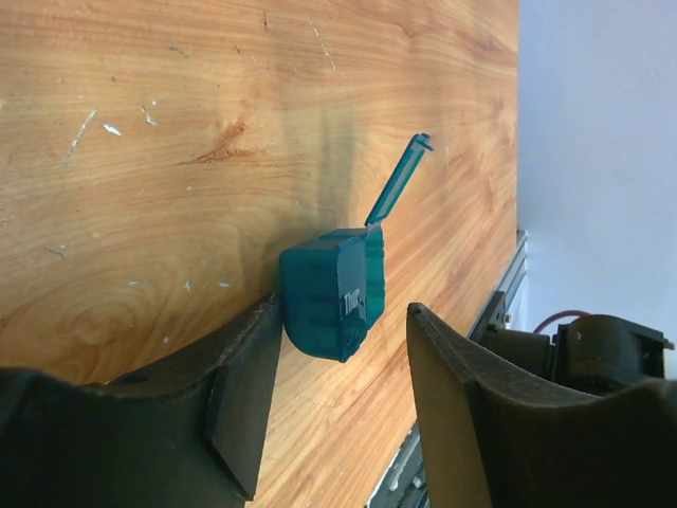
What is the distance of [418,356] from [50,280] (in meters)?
0.094

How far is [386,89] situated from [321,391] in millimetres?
156

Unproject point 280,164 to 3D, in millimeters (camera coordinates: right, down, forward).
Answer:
(-23, -34, 151)

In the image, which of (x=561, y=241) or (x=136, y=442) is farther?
(x=561, y=241)

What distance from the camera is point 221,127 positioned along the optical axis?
0.415 ft

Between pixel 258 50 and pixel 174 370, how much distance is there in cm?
10.8

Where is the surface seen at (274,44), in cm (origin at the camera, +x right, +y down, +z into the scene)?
(-2.5, -7.4, 14.3)

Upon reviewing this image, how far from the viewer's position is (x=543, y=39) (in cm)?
57.5

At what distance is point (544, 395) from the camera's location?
0.068 m

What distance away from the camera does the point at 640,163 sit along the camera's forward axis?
1.859 ft

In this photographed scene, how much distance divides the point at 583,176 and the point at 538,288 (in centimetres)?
19.7

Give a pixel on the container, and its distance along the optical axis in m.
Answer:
(330, 295), 0.138 m

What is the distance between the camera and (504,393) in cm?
6.9

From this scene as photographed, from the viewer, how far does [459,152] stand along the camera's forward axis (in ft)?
1.102

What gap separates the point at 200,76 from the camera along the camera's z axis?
0.390ft

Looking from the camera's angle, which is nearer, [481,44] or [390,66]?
[390,66]

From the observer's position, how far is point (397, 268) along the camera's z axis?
0.245 metres

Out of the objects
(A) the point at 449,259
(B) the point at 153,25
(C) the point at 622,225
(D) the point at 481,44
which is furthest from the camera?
(C) the point at 622,225
